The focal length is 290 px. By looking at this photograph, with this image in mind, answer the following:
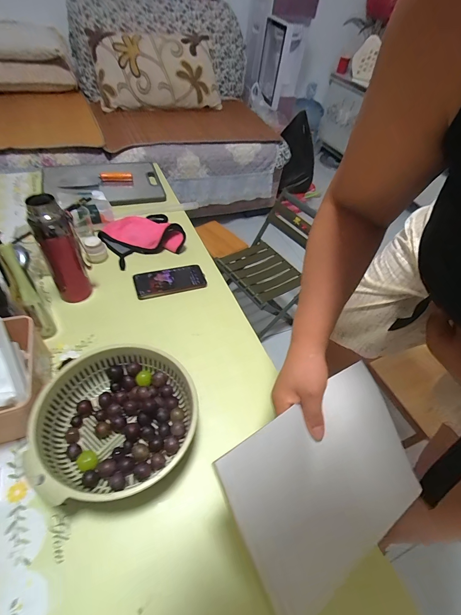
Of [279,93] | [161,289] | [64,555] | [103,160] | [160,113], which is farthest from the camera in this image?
[279,93]

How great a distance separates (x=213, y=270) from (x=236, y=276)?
36.4 cm

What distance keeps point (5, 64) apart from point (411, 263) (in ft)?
7.020

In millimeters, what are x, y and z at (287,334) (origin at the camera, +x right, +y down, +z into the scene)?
(245, 123, 1266)

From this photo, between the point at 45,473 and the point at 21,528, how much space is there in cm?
9.7

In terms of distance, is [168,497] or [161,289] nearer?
[168,497]

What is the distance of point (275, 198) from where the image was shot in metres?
1.821

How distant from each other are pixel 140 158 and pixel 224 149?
41.5cm

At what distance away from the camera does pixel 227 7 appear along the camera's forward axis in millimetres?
1985

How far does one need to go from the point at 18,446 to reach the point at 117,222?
573 mm

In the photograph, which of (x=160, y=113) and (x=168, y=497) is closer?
(x=168, y=497)

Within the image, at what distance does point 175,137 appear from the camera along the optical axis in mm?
1826

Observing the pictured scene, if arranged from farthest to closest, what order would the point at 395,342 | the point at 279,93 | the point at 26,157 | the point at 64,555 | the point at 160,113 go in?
the point at 279,93
the point at 160,113
the point at 26,157
the point at 395,342
the point at 64,555

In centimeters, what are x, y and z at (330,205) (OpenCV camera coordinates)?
(12.2, -12.4, 37.3)

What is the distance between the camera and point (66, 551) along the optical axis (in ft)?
1.164

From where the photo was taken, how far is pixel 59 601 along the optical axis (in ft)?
1.061

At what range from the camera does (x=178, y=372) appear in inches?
18.99

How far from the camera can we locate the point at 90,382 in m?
0.489

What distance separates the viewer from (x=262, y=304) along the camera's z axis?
3.380 feet

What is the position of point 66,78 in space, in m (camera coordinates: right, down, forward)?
(-0.887, -1.231, 1.646)

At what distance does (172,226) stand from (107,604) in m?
0.719

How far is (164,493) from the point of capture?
0.409 meters
